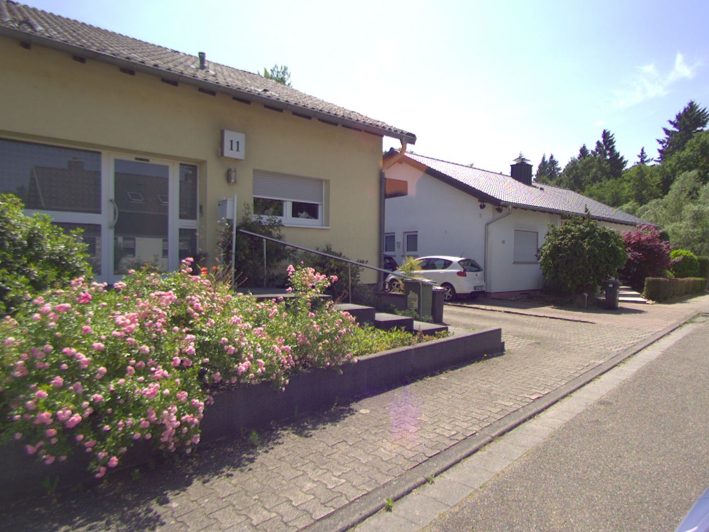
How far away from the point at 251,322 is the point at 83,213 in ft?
12.5

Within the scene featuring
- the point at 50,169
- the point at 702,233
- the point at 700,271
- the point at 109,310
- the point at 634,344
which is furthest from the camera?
the point at 702,233

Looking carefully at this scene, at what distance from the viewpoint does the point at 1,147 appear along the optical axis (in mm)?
6273

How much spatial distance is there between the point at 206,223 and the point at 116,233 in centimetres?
135

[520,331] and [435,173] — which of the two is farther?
[435,173]

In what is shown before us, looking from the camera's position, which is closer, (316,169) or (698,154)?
(316,169)

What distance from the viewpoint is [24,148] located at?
643 cm

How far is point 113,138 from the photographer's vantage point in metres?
6.73

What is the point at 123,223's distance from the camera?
7.18m

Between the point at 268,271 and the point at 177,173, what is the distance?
2.25 meters

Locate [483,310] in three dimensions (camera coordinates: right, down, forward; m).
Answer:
(3.89, 1.29, 13.28)

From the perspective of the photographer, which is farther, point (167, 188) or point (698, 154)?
point (698, 154)

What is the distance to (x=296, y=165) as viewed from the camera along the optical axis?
8663mm

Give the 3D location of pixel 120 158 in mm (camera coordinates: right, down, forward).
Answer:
(-3667, -1630, 7131)

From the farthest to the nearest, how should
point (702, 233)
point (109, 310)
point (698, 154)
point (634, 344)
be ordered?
point (698, 154)
point (702, 233)
point (634, 344)
point (109, 310)

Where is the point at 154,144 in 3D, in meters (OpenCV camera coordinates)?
(-3.13, -1.84, 7.10)

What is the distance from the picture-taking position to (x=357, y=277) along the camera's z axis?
382 inches

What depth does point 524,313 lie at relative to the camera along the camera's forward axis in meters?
12.6

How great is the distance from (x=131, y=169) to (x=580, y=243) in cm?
1308

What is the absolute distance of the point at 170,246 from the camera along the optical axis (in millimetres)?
7597

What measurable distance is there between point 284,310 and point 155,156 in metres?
4.04

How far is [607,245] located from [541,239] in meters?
4.92

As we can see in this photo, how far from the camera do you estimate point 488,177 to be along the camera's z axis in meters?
21.6
